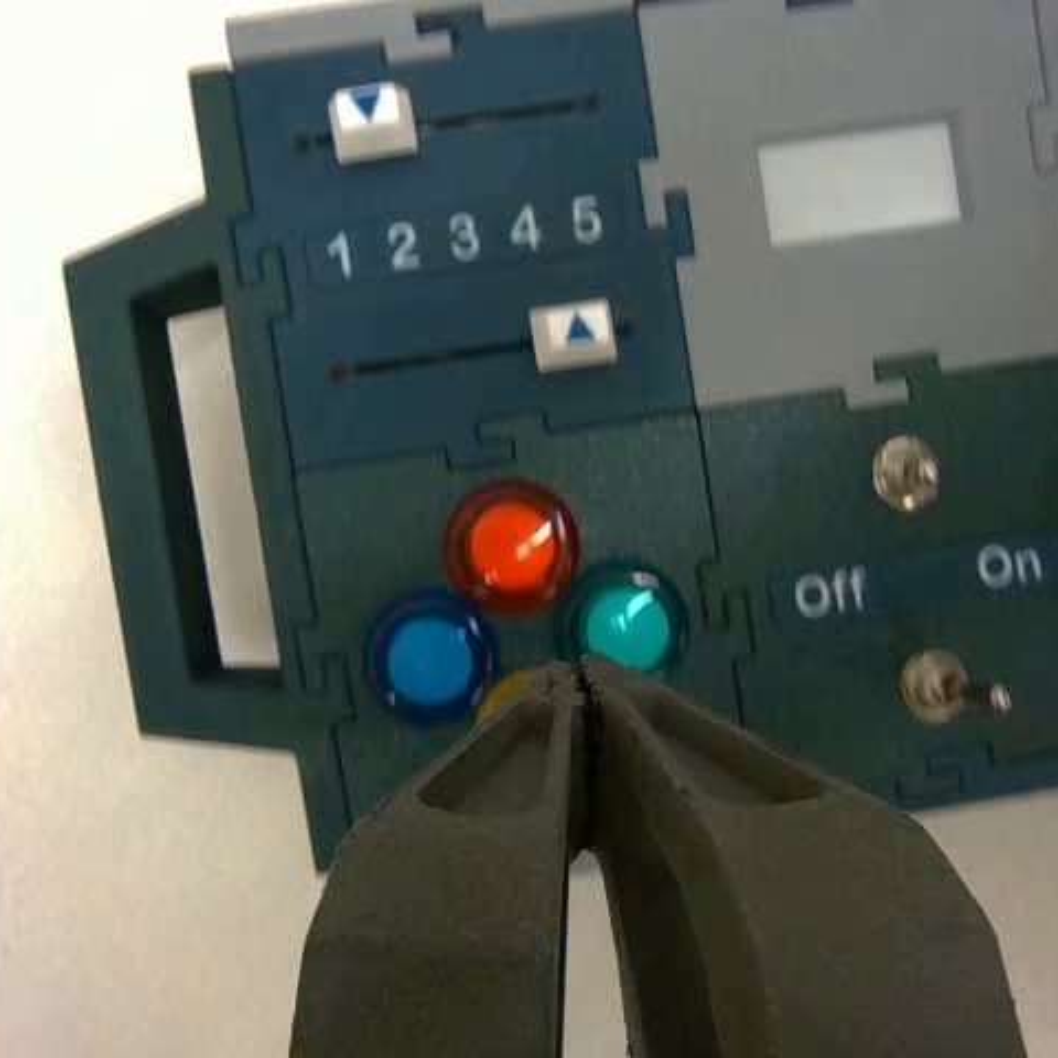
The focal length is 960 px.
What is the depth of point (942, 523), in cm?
23.7
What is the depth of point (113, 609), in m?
0.315
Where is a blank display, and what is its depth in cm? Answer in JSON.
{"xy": [862, 181], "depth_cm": 23.4}
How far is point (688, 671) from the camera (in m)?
0.236
